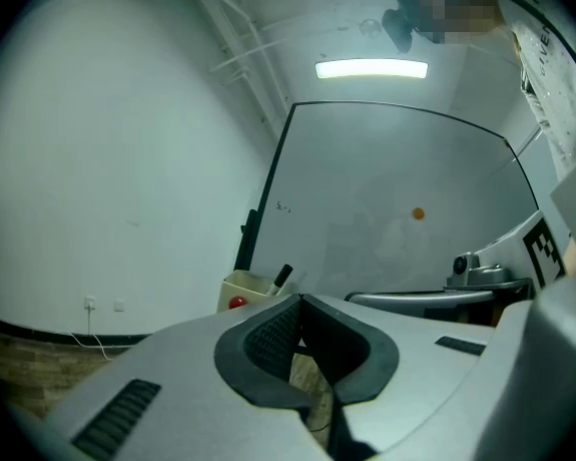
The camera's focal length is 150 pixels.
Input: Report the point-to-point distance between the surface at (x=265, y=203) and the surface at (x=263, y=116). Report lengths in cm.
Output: around 262.9cm
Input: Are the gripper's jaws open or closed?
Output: The gripper's jaws look closed, with their tips together.
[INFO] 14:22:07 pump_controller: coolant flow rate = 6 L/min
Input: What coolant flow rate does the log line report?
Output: The log line reports a coolant flow rate of 6 L/min.
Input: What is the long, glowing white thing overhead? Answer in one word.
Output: Light
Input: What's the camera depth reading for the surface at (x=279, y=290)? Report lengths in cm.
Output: around 27.4cm
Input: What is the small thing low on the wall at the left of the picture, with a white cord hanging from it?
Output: A wall outlet
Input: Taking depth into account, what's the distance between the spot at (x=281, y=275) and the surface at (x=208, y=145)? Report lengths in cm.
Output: around 193.3cm
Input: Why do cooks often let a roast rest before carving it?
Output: Resting helps the meat hold on to its juices when it is cut.
